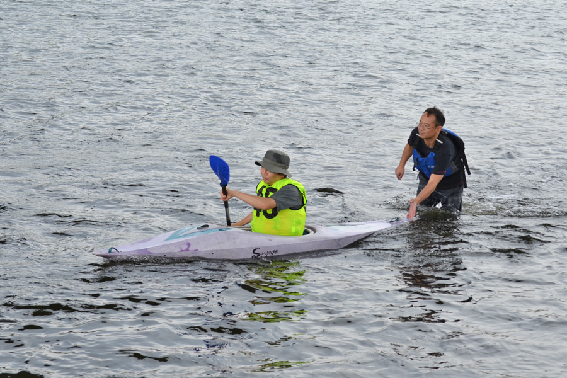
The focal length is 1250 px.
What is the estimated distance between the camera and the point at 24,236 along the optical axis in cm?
1331

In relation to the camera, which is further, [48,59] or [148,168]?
[48,59]

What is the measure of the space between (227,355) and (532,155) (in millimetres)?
13054

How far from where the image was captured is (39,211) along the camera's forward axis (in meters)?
14.9

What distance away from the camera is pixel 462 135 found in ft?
76.1

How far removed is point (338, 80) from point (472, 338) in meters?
20.7

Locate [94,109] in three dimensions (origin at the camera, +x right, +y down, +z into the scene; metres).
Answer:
(-3.60, -1.52, 23.97)

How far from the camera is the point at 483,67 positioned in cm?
3403

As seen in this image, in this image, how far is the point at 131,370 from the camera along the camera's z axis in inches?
340

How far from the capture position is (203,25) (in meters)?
39.9

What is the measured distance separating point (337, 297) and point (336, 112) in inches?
575

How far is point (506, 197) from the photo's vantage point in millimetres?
17312

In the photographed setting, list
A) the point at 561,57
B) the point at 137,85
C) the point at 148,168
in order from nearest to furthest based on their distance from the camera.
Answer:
the point at 148,168, the point at 137,85, the point at 561,57

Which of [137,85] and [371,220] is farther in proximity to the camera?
[137,85]

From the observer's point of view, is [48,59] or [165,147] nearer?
[165,147]

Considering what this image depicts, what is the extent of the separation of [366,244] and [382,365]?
5.06 metres

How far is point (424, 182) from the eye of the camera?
48.8 ft

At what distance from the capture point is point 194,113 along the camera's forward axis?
24312mm

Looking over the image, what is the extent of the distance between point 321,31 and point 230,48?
6.23 metres

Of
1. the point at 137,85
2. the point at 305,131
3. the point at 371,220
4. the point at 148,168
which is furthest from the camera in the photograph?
the point at 137,85

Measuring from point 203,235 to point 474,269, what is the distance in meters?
2.73

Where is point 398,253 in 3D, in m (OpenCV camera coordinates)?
(1.23, 0.69, 13.48)

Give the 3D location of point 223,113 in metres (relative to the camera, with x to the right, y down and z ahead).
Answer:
(-1.17, -1.47, 24.50)
